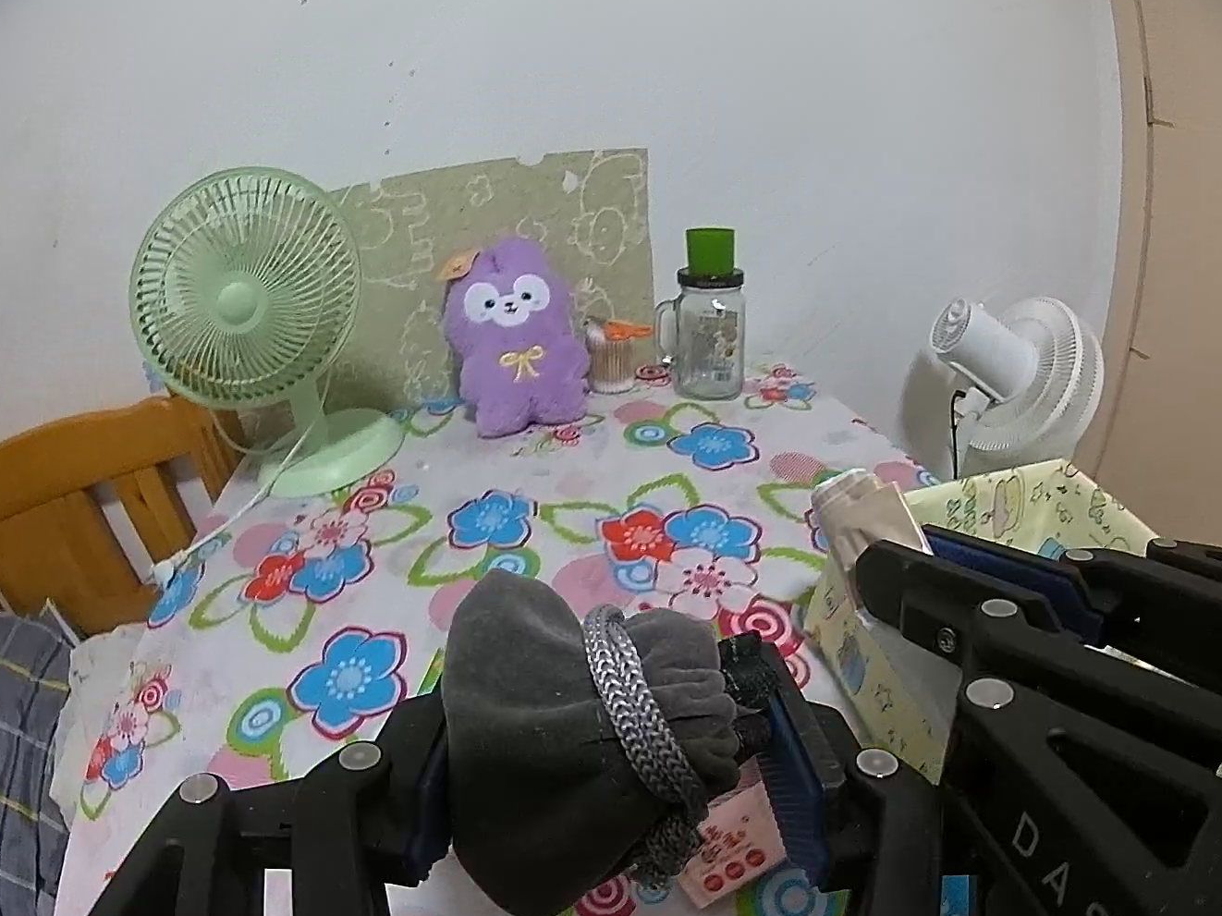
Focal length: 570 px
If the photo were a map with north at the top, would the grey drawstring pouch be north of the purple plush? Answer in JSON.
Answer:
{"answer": "no"}
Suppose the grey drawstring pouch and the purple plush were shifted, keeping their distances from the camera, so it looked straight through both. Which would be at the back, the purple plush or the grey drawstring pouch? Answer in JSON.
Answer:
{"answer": "the purple plush"}
